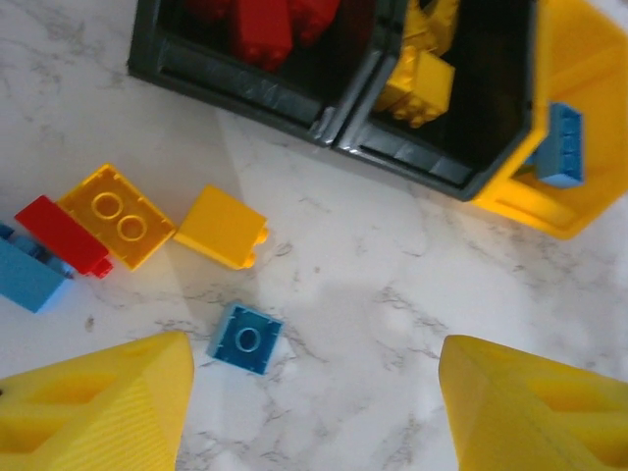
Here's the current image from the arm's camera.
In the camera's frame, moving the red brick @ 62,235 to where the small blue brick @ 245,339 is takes 7.7 centimetres to the right, 5.7 centimetres down and 4.0 centimetres forward.
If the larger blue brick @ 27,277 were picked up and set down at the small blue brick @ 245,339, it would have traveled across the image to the right.
